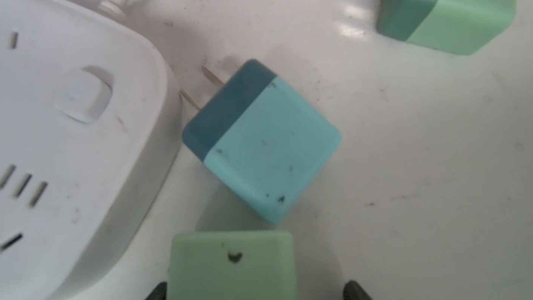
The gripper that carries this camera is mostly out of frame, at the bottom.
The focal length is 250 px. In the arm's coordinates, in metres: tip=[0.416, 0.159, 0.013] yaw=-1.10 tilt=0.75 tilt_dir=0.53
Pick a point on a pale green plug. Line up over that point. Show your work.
Pale green plug: at (234, 280)
Where the gripper would land: (255, 294)
Offset right in the image ≈ -0.005 m
Offset up in the image ≈ 0.008 m
Image right, in the arm's axes = (cos(yaw), sin(yaw)) = (cos(-1.10), sin(-1.10)) = (0.454, -0.891)
Image up, in the arm's axes = (-sin(yaw), cos(yaw)) = (0.891, 0.454)
Move = offset right * image right + offset up * image up = -0.005 * (0.454, -0.891) + 0.008 * (0.891, 0.454) = (0.005, 0.008) m
Goal = tip + move = (0.416, 0.159) + (0.005, 0.008) = (0.421, 0.167) m
Distance to move = sqrt(0.005^2 + 0.008^2) = 0.009 m
Lined up already (within 0.02 m)? 0.009 < 0.02, so yes
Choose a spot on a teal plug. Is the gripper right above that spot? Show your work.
Teal plug: at (265, 146)
Where the gripper would land: (255, 294)
Offset right in the image ≈ 0.006 m
Offset up in the image ≈ 0.046 m
Image right, in the arm's axes = (cos(yaw), sin(yaw)) = (cos(-1.10), sin(-1.10)) = (0.454, -0.891)
Image up, in the arm's axes = (-sin(yaw), cos(yaw)) = (0.891, 0.454)
Move = offset right * image right + offset up * image up = 0.006 * (0.454, -0.891) + 0.046 * (0.891, 0.454) = (0.044, 0.016) m
Goal = tip + move = (0.416, 0.159) + (0.044, 0.016) = (0.460, 0.175) m
Distance to move = sqrt(0.044^2 + 0.016^2) = 0.047 m
Lined up (within 0.02 m)? 0.047 >= 0.02, so no
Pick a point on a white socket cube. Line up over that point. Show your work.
White socket cube: at (15, 143)
Where the gripper would land: (255, 294)
Offset right in the image ≈ -0.077 m
Offset up in the image ≈ 0.048 m
Image right, in the arm's axes = (cos(yaw), sin(yaw)) = (cos(-1.10), sin(-1.10)) = (0.454, -0.891)
Image up, in the arm's axes = (-sin(yaw), cos(yaw)) = (0.891, 0.454)
Move = offset right * image right + offset up * image up = -0.077 * (0.454, -0.891) + 0.048 * (0.891, 0.454) = (0.008, 0.090) m
Goal = tip + move = (0.416, 0.159) + (0.008, 0.090) = (0.424, 0.249) m
Distance to move = sqrt(0.008^2 + 0.090^2) = 0.090 m
Lined up already (within 0.02 m)? 0.090 >= 0.02, so no
